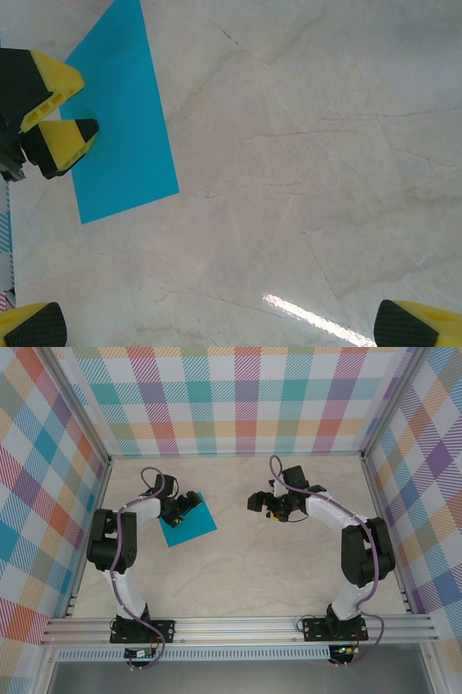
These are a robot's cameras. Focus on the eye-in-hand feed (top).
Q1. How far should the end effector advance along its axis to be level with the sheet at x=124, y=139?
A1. Around 240 mm

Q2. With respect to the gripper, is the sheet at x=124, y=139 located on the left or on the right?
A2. Left

